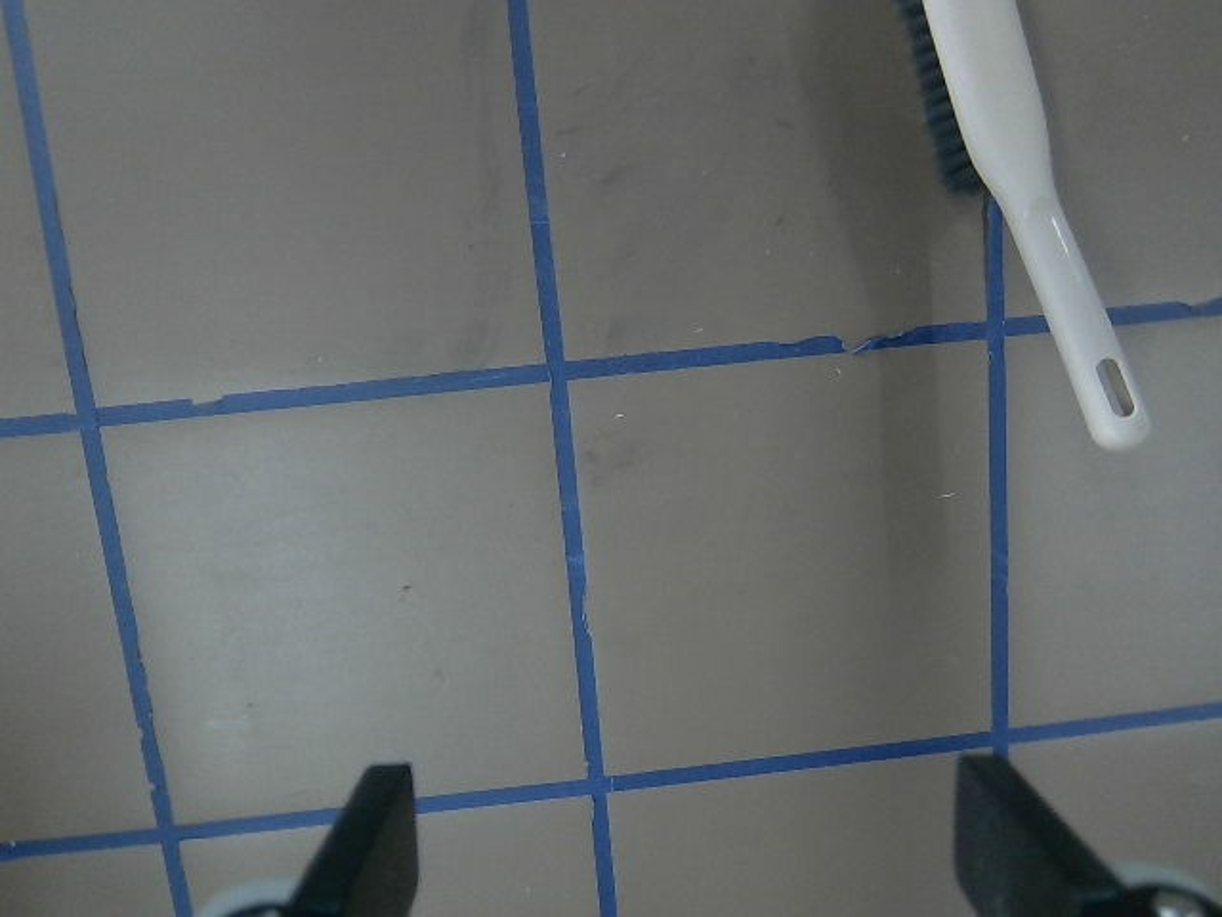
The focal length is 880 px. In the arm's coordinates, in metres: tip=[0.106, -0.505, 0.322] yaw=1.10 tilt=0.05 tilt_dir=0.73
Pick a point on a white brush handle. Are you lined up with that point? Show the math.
White brush handle: at (978, 33)
Spot straight below the gripper: (611, 499)
Gap right in the image ≈ 0.168 m
Gap up in the image ≈ 0.221 m
Image right, in the arm's axes = (cos(yaw), sin(yaw)) = (cos(1.10), sin(1.10)) = (0.454, 0.891)
Image up, in the arm's axes = (-sin(yaw), cos(yaw)) = (-0.891, 0.454)
Move = gap right · image right + gap up · image up = 0.168 · (0.454, 0.891) + 0.221 · (-0.891, 0.454) = (-0.121, 0.250) m
Goal = tip + move = (0.106, -0.505) + (-0.121, 0.250) = (-0.015, -0.255) m
Distance to move = √((-0.121)² + 0.250²) = 0.278 m
Lined up (within 0.02 m)? 0.278 ≥ 0.02, so no
